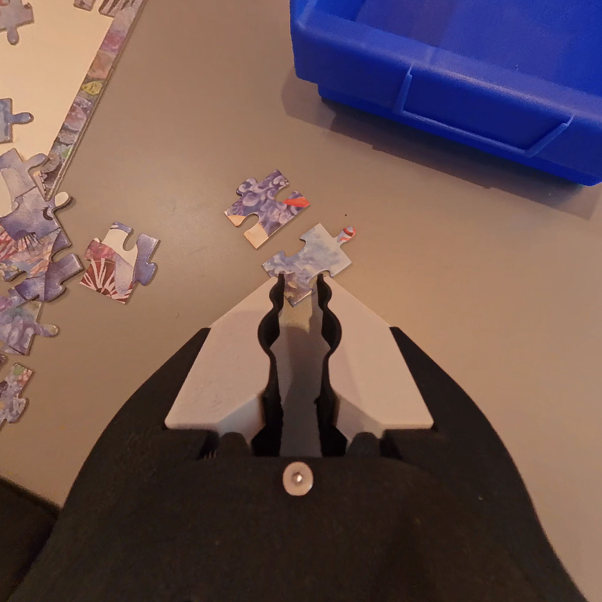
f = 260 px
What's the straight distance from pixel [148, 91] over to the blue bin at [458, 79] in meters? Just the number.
0.201
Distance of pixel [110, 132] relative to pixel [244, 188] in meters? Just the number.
0.107
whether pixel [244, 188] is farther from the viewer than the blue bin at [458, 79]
yes
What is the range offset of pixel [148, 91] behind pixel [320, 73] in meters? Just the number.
0.042
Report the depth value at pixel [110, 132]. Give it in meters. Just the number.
0.182
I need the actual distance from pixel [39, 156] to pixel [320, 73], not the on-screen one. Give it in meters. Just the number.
0.198
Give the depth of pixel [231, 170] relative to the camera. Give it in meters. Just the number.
0.175
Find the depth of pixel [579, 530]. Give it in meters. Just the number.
0.135
